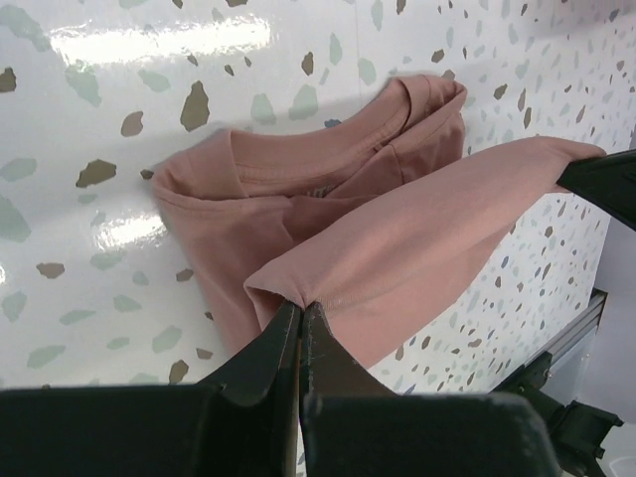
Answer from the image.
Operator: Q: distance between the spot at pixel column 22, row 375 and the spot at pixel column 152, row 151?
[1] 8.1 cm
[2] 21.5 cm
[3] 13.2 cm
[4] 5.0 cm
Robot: [3] 13.2 cm
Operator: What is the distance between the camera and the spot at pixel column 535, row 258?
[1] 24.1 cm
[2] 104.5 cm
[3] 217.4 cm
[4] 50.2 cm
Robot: [4] 50.2 cm
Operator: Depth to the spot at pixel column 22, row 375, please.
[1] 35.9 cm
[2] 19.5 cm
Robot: [2] 19.5 cm
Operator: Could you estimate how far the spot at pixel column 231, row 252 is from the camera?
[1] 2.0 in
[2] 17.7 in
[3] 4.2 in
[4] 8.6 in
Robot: [4] 8.6 in
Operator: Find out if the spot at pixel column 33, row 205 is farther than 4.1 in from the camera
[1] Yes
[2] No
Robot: [1] Yes
